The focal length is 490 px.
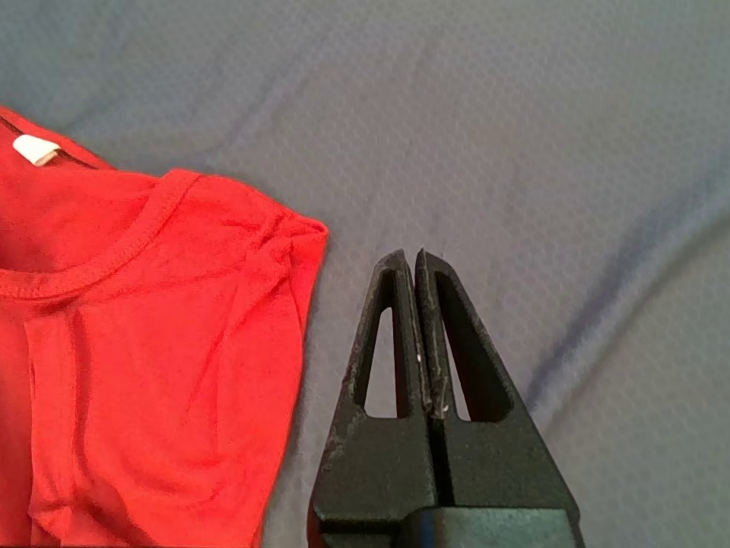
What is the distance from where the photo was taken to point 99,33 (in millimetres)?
330

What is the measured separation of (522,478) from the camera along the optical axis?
2.97 inches

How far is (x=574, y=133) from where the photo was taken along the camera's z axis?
0.269 metres

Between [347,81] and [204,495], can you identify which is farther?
[347,81]

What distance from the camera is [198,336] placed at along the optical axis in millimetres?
240

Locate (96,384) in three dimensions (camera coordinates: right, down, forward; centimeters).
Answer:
(-13.1, 5.4, 23.6)

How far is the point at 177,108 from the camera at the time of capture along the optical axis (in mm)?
300

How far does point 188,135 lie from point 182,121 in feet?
0.042

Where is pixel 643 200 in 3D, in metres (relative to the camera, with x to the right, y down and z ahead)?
(0.149, -0.039, 0.256)

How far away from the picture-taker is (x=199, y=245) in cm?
25.9

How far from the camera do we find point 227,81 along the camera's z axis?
306 millimetres

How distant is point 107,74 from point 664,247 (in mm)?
350

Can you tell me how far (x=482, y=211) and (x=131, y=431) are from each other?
0.209 meters

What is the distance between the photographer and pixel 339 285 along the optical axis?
0.847 feet

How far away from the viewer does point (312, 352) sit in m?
0.249

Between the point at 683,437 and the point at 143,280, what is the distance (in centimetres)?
27.8

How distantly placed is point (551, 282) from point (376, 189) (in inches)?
4.18

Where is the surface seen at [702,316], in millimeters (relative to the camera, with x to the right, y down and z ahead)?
(169, 21, 239)

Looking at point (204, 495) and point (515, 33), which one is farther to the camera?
point (515, 33)

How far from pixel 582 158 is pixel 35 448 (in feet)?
1.032
